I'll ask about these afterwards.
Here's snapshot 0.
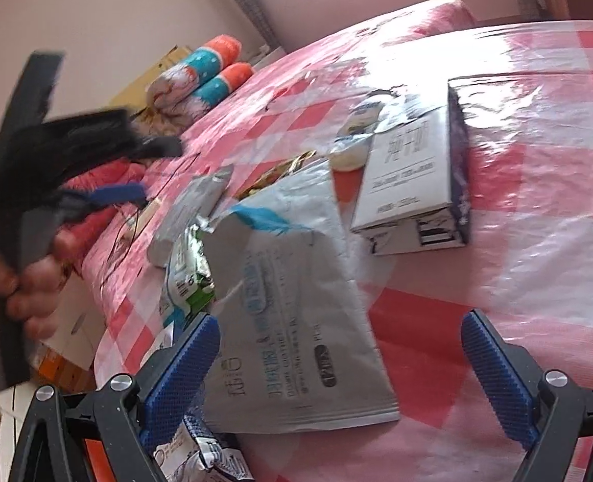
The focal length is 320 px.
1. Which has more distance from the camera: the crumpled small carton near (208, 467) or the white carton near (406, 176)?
the white carton
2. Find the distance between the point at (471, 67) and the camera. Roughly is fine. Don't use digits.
nine inches
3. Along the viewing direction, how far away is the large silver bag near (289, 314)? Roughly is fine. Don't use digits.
five inches
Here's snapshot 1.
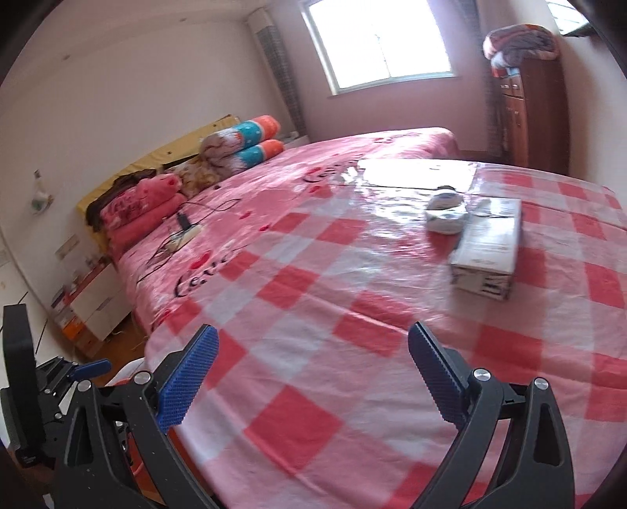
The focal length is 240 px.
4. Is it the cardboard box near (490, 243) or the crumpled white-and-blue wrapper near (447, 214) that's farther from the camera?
the crumpled white-and-blue wrapper
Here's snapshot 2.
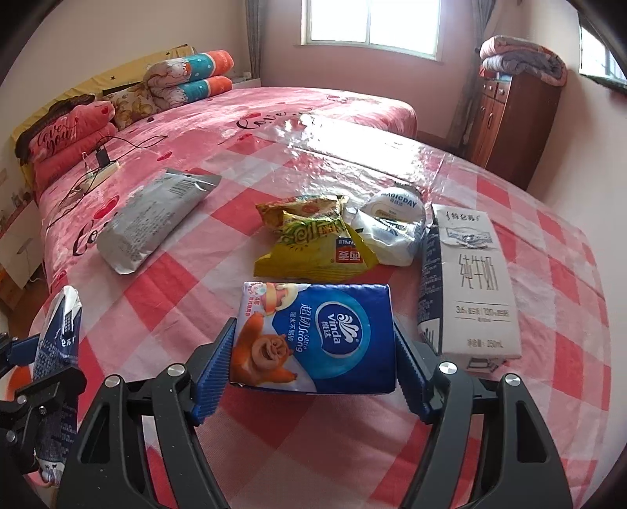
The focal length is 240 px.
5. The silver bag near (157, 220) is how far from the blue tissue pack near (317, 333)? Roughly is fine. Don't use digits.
seven inches
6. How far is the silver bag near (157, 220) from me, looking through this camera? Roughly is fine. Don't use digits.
seven inches
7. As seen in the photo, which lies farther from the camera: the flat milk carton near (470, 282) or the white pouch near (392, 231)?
the white pouch
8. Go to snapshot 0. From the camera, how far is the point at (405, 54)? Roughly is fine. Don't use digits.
thirteen inches
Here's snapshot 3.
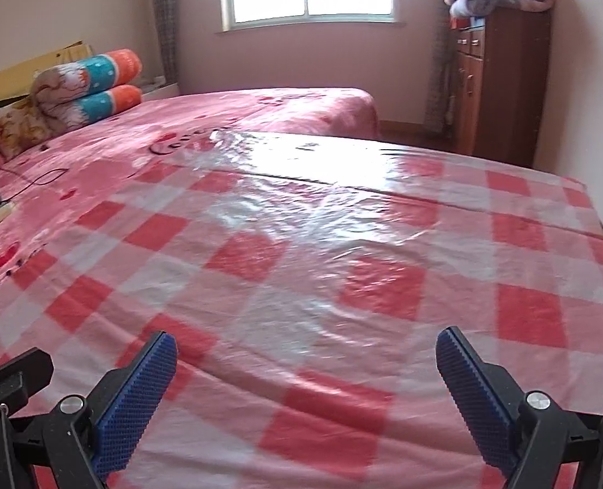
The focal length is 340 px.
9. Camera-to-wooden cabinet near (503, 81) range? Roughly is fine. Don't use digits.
forty-three inches
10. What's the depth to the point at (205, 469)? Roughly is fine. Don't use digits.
five inches
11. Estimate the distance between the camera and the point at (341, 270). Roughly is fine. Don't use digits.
ten inches
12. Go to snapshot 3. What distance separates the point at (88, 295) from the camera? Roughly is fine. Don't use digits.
ten inches
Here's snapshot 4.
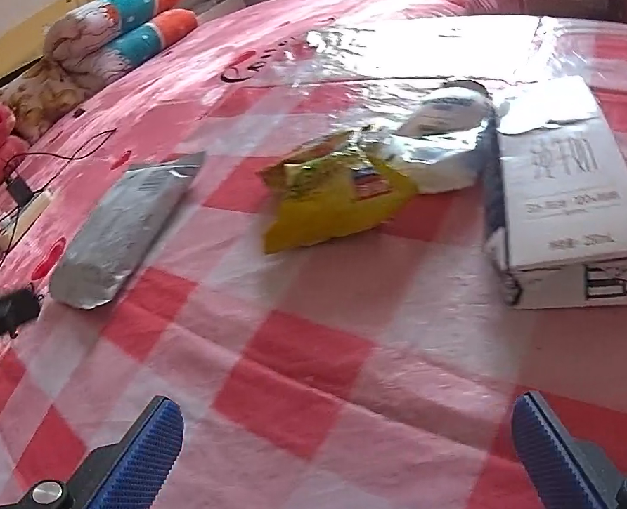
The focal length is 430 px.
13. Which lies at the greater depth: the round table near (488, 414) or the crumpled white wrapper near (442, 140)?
the crumpled white wrapper
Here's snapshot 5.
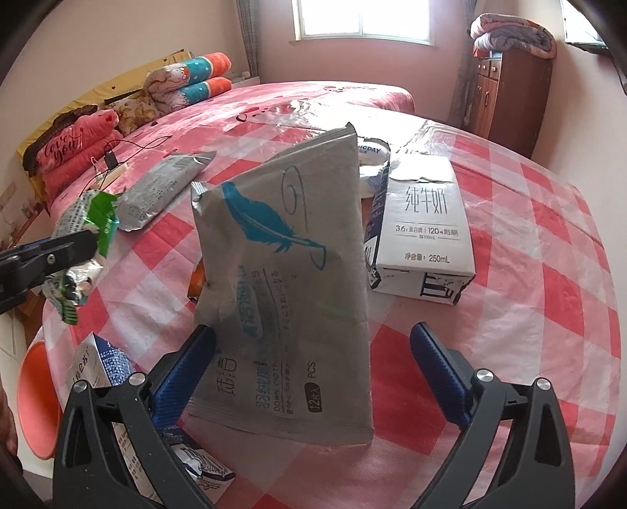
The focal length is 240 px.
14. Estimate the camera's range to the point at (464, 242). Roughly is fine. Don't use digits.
five inches
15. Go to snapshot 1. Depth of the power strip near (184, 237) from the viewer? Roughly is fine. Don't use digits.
thirty-four inches
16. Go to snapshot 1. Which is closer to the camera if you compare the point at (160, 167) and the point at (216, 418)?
the point at (216, 418)
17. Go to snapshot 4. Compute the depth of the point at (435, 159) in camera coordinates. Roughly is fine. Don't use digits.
eight inches
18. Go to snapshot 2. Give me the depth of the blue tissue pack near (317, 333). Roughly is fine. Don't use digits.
four inches
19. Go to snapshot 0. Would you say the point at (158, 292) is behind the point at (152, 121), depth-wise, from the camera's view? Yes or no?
no
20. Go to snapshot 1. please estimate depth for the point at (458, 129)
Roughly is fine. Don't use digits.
seventy-three inches
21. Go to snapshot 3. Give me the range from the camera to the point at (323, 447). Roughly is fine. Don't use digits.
six inches
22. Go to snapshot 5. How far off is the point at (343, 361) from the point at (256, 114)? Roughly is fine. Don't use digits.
thirty-five inches
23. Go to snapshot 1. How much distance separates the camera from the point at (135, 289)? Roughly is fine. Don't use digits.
twenty-eight inches
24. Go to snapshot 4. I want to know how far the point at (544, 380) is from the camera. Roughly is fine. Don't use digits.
five inches
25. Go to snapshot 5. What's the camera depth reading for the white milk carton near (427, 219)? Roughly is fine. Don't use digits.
five inches
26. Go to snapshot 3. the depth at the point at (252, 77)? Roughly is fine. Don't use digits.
one hundred inches
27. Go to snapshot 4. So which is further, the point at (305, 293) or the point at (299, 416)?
the point at (305, 293)
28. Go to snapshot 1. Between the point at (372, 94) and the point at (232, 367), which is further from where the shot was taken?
the point at (372, 94)
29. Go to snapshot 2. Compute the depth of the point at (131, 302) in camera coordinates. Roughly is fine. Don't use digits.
six inches
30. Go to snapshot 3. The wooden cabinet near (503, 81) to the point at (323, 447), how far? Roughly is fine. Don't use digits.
fifty-nine inches
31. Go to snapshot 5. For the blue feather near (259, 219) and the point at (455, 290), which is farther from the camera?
the point at (455, 290)
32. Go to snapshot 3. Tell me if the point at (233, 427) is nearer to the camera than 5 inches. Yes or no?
no
